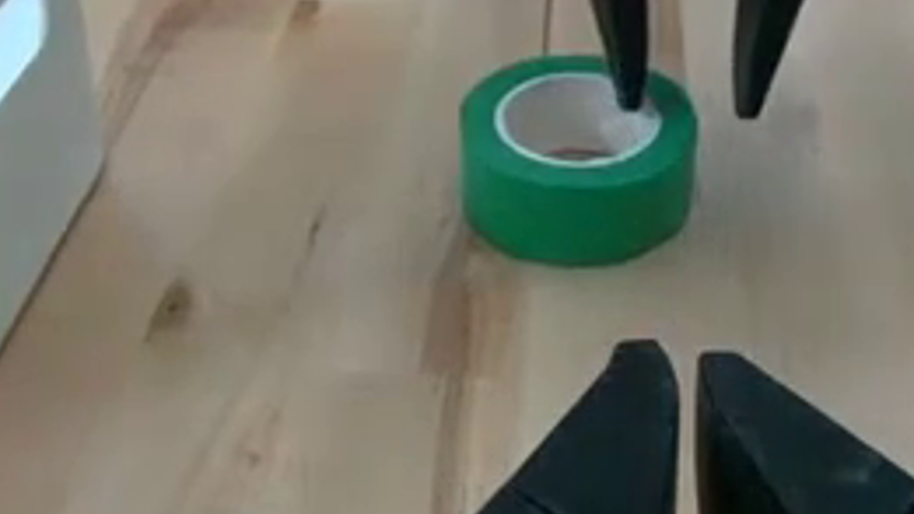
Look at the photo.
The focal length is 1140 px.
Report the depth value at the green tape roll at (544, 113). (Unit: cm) That's 30.6 centimeters.
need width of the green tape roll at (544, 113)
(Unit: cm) It's about 5.7 centimeters across.
